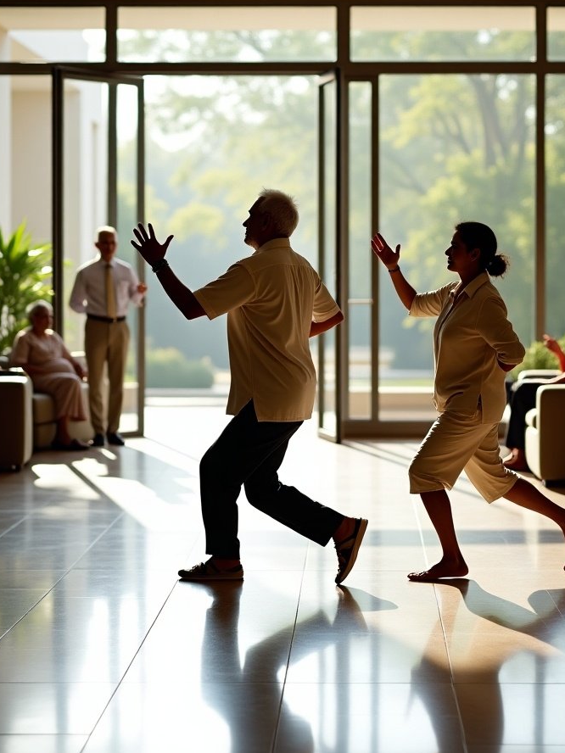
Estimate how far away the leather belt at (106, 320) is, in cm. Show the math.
Opposite edges: (86, 318), (125, 320)
True size ≈ 29.2 cm
Size in pixels = sqrt((125 - 86)^2 + (320 - 318)^2) = 39 px
Focal length ≈ 1170 px
Distance from the camera = focal length * true size / size in pixels = 1170 * 29.2 / 39 = 876.0 cm
